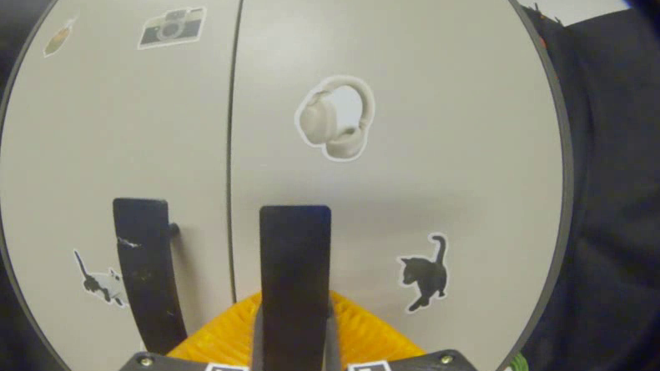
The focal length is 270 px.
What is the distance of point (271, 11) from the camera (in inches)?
6.53

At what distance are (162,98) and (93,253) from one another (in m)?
0.159

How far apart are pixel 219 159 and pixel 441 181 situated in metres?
0.152

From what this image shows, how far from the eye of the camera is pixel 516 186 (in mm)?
180

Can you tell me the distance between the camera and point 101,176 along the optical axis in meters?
0.154

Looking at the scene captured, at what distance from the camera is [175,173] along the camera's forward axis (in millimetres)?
165

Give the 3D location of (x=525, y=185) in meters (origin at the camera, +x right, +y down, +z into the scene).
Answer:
(0.166, 0.000, 0.181)

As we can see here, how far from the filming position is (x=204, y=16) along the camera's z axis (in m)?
0.164

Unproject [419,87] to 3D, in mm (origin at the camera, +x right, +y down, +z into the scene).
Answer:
(66, -79, 173)

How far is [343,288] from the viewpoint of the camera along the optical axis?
163mm

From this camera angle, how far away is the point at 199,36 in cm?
16.5

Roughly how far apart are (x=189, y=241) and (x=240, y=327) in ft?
0.327

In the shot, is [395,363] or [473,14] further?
[473,14]

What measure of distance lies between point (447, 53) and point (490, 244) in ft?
0.565

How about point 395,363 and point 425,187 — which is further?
point 425,187

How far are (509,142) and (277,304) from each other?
0.690ft

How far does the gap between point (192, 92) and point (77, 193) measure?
140 mm

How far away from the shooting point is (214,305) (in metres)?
0.169

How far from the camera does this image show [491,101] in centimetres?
18.0

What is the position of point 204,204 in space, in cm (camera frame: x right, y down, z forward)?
(-8.6, 1.5, 16.8)

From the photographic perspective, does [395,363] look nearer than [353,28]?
Yes
